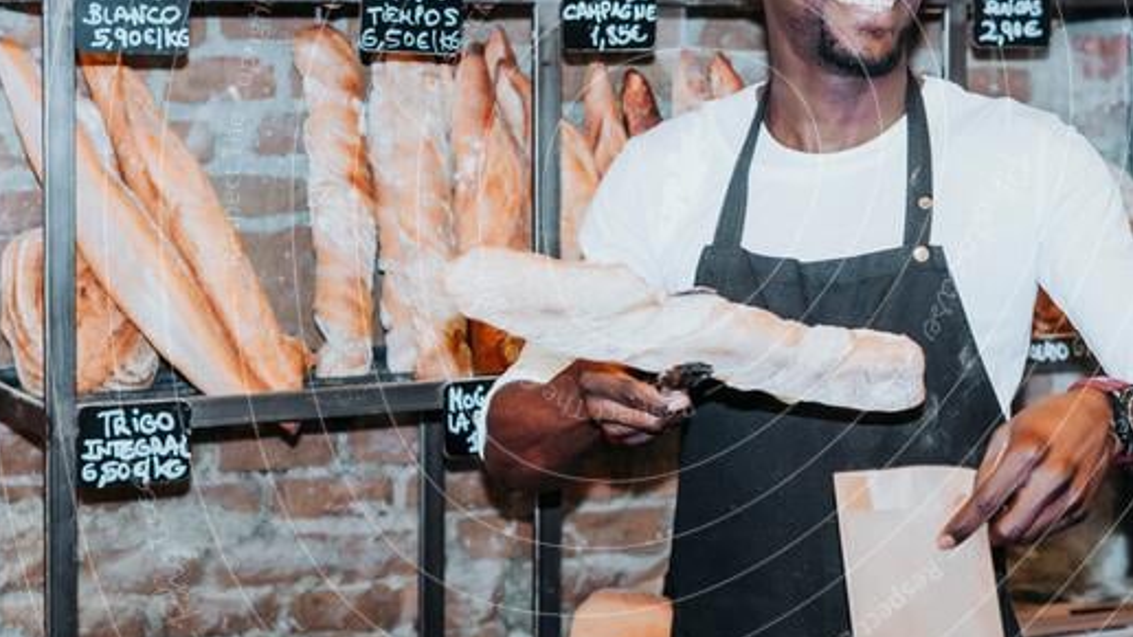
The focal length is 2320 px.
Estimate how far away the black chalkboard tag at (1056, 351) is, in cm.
254.9
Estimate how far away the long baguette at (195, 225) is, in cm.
226.6
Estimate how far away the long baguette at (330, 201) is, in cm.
233.0
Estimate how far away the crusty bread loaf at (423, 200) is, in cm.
235.5
